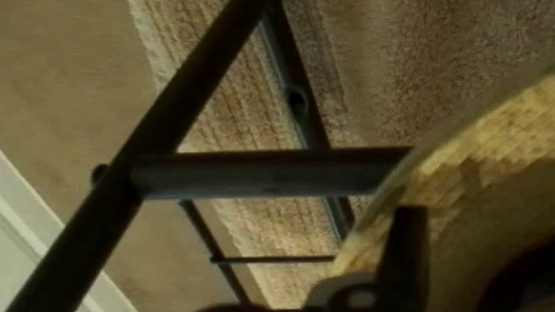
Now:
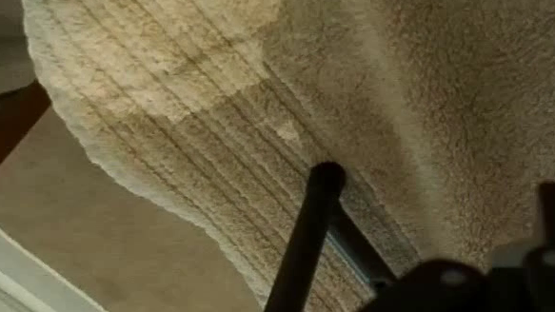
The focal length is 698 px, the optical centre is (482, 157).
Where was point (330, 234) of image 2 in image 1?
[259, 28]
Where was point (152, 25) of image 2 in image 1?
out of view
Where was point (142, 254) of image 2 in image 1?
[2, 34]
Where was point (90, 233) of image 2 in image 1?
out of view
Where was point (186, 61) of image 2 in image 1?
out of view
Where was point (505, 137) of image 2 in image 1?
out of view
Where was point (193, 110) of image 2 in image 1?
out of view
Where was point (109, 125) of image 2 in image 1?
out of view
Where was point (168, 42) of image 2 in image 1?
out of view
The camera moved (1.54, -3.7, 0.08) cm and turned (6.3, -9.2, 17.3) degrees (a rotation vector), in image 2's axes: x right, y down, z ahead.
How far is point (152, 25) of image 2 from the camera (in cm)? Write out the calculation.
Same point in image 1: out of view, so can't triangulate
Depth by eye ≈ 28.9 cm
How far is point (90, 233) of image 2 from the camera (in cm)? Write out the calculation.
Same point in image 1: out of view, so can't triangulate
Depth by eye ≈ 145.0 cm
